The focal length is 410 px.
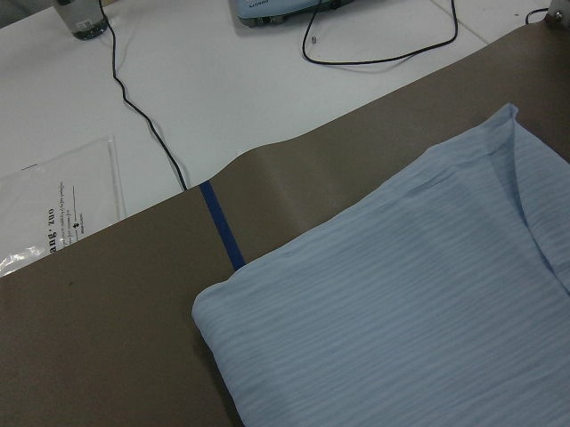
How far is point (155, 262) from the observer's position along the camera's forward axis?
13.40 inches

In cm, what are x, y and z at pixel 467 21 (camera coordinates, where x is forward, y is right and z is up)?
(57.8, 25.4, 27.2)

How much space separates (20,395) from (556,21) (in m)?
0.556

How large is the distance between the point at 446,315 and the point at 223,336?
15.2 centimetres

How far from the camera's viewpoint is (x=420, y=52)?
0.563 metres

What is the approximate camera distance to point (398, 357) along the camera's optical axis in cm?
26.8

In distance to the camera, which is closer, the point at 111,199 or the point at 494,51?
the point at 494,51

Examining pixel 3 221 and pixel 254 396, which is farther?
pixel 3 221

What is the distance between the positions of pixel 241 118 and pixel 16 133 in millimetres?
358

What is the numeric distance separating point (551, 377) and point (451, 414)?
0.063m

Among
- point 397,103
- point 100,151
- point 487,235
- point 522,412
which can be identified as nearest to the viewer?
point 522,412

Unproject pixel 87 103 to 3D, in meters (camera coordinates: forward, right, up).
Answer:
(0.636, -0.304, 0.173)

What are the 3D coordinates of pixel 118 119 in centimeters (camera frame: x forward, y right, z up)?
(60.4, -24.4, 14.1)

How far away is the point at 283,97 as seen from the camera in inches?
22.30

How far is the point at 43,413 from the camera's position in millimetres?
293

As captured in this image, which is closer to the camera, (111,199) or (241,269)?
(241,269)

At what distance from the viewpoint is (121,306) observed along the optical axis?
326mm

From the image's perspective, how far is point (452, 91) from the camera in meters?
0.378

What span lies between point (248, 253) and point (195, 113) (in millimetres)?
321

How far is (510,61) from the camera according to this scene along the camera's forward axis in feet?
1.253

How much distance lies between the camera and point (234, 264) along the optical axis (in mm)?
327

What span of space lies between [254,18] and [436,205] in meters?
0.468

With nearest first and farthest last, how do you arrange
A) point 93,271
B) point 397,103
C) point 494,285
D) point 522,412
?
point 522,412
point 494,285
point 93,271
point 397,103
